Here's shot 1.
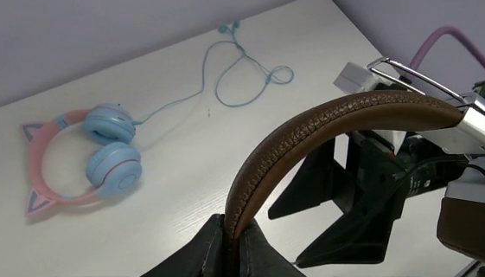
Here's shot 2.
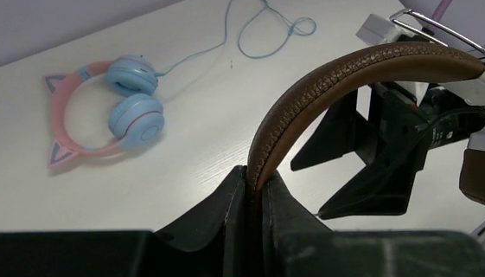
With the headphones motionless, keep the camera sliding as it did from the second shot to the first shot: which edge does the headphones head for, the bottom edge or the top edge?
The bottom edge.
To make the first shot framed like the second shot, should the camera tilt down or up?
Down.
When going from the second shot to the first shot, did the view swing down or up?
Up.
